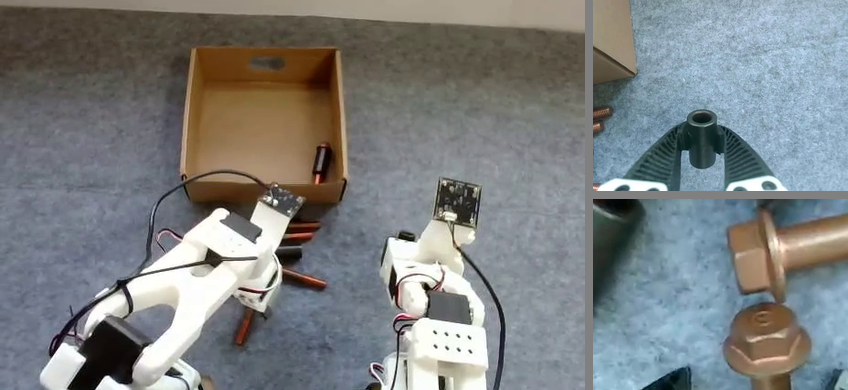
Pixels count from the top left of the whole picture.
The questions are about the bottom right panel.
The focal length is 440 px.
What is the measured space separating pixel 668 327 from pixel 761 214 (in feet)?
0.133

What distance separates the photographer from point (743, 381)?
0.118 metres

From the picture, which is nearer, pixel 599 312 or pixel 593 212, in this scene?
pixel 593 212

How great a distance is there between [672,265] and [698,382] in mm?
35

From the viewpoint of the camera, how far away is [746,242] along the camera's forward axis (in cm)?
8.5

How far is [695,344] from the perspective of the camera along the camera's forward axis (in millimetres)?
113

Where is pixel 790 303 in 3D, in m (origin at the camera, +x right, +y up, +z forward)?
(0.017, -0.002, 0.107)

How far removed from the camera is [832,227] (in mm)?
87

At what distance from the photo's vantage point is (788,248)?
0.284 ft

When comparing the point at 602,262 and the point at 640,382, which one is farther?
the point at 640,382

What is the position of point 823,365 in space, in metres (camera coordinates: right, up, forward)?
(0.027, -0.019, 0.115)

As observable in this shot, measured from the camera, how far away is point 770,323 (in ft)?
0.310

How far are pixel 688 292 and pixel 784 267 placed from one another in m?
0.027

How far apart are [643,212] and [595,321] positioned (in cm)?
3.5

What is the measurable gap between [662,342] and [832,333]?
0.141 ft

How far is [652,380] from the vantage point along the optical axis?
0.388 ft

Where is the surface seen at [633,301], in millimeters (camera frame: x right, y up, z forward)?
(-21, -2, 107)

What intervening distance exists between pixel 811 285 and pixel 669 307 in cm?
3.5

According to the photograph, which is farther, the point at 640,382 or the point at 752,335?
the point at 640,382

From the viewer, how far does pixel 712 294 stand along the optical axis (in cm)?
10.6

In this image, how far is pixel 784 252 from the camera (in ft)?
0.284
